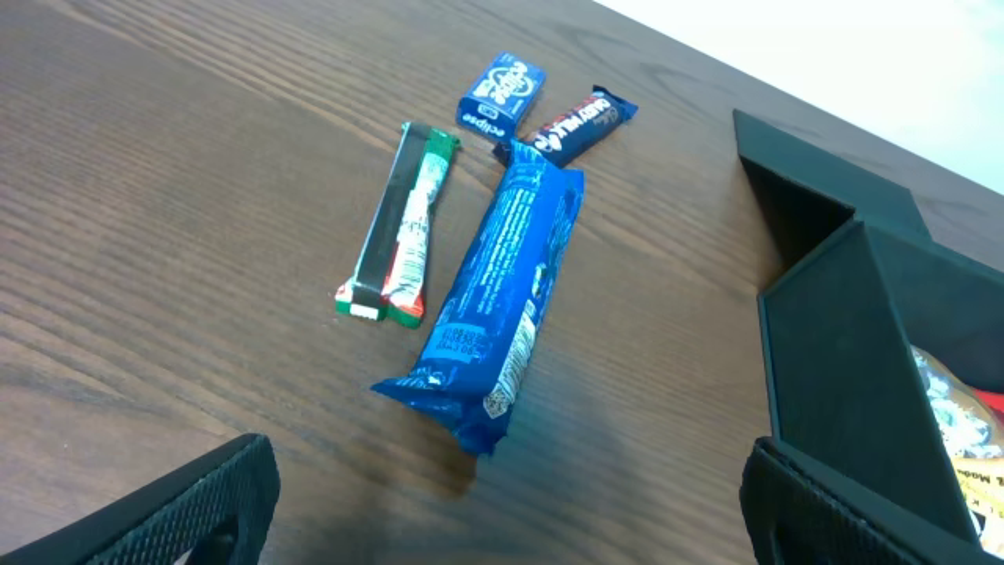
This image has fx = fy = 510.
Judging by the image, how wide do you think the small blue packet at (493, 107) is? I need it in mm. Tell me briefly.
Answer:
For the small blue packet at (493, 107), the width is 38 millimetres.
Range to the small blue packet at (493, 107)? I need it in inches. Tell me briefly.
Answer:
The small blue packet at (493, 107) lies at roughly 12.9 inches from the camera.
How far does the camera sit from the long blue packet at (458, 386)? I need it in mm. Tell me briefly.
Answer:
The long blue packet at (458, 386) has a depth from the camera of 187 millimetres.
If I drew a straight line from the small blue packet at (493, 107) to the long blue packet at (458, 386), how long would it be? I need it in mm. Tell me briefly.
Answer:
The small blue packet at (493, 107) and the long blue packet at (458, 386) are 206 millimetres apart.
